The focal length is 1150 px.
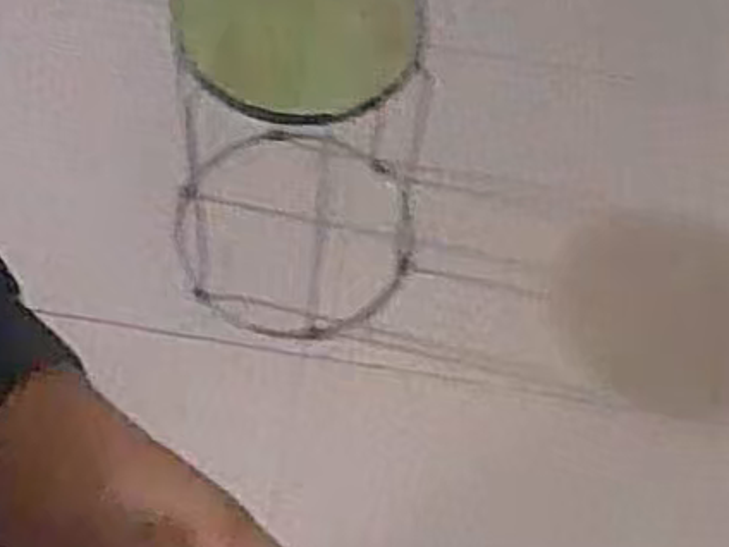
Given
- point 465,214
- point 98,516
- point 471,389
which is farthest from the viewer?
point 465,214

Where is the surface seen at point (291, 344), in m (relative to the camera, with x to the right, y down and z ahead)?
(-0.109, 0.106, 1.720)

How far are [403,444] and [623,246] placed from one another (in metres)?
0.511

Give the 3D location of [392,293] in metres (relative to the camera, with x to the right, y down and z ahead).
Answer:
(0.043, 0.029, 1.731)

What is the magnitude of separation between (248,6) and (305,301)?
0.523m

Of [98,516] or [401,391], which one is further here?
[401,391]

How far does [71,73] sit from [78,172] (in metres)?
0.184

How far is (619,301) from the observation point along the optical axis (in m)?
1.937

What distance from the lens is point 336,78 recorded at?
137.1cm

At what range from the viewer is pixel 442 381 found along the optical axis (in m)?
1.705

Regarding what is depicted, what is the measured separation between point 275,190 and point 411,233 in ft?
0.730

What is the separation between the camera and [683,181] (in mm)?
1902

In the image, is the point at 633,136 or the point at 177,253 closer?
the point at 177,253

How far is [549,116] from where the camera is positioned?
198.5 centimetres

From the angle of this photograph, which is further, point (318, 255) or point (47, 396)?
point (318, 255)

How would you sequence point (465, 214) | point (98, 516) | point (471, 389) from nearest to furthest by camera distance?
point (98, 516) → point (471, 389) → point (465, 214)

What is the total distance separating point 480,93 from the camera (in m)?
1.988

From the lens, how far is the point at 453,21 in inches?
85.63

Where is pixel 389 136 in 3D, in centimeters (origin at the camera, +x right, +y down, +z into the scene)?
(4.1, -22.7, 190.4)

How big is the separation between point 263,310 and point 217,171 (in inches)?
9.20

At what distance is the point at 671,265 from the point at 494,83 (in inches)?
17.16

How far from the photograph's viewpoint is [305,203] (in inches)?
70.16

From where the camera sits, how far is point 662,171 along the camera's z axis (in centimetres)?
192.4
